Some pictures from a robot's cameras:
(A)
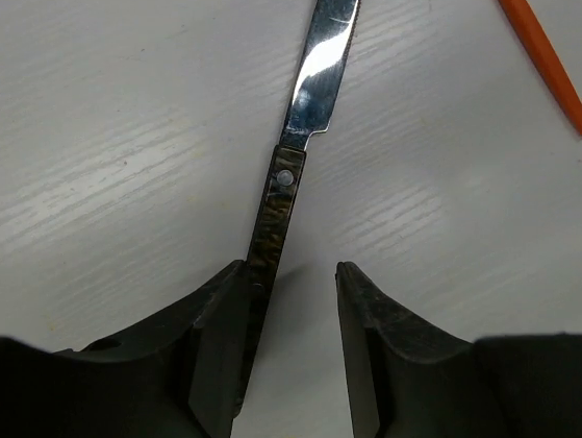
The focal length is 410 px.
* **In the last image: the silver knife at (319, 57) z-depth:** 15.4 cm.
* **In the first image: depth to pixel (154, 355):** 6.4 cm.
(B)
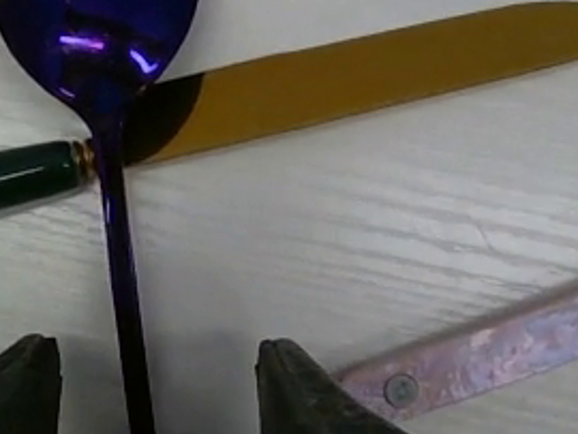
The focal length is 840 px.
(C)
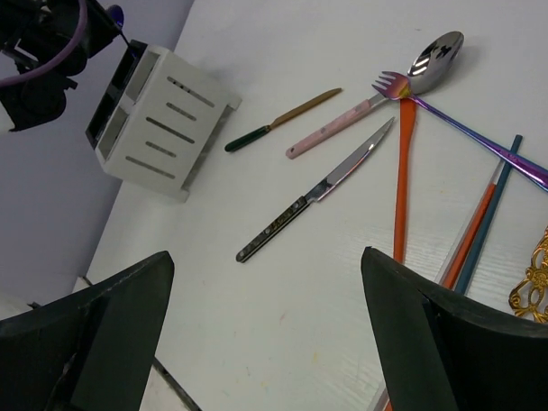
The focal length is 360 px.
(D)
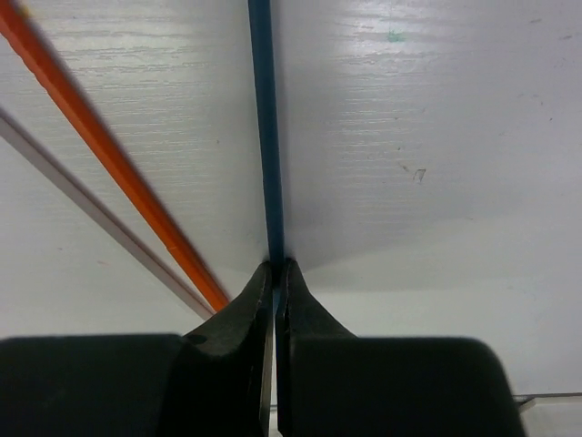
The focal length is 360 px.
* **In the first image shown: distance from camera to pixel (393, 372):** 4.9 cm.
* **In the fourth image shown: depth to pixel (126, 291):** 15.6 cm.
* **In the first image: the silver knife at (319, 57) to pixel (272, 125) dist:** 3.1 cm.
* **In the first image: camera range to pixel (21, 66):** 14.4 cm.
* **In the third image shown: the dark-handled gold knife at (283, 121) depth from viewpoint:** 45.2 cm.
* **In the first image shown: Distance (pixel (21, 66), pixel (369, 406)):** 15.5 cm.
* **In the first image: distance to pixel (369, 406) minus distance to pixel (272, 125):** -8.6 cm.
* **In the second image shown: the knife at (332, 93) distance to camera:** 16.0 cm.
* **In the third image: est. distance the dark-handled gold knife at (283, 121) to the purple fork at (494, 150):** 25.4 cm.
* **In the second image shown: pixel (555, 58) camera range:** 16.7 cm.
